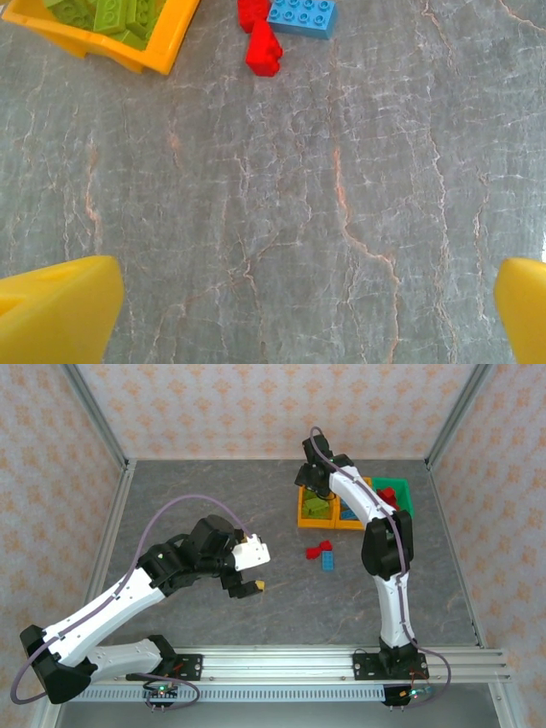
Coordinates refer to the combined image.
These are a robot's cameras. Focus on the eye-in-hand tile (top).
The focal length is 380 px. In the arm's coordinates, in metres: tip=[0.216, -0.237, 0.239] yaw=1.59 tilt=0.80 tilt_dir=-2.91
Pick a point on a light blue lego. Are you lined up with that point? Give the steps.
Light blue lego: pixel (302, 13)
Spot straight below the gripper: (372, 265)
Offset right in the image ≈ -0.051 m
Offset up in the image ≈ 0.234 m
Image right, in the arm's axes = (cos(yaw), sin(yaw)) = (cos(1.59), sin(1.59)) = (-0.019, 1.000)
Image up, in the arm's axes = (-sin(yaw), cos(yaw)) = (-1.000, -0.019)
Move = offset right * image right + offset up * image up = -0.051 * (-0.019, 1.000) + 0.234 * (-1.000, -0.019) = (-0.233, -0.055) m
Target = tip + move = (0.216, -0.237) + (-0.233, -0.055) = (-0.017, -0.292) m
Distance to move = sqrt((-0.233)^2 + (-0.055)^2) = 0.239 m
Lined up (within 0.02 m)? 0.239 >= 0.02, so no
